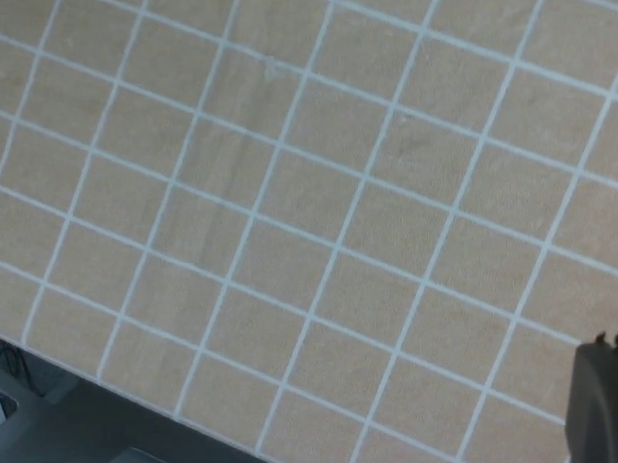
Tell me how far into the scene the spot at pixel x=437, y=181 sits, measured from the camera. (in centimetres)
About 32.6 centimetres.
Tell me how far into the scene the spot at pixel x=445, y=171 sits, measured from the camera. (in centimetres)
About 32.5 centimetres.
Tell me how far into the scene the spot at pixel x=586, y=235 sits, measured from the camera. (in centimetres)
About 31.0 centimetres.
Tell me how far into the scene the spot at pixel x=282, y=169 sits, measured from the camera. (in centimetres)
About 34.4 centimetres.
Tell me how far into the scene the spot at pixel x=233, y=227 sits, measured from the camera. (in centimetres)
About 35.1 centimetres.
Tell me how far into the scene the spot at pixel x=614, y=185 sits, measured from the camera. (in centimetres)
About 30.6 centimetres.
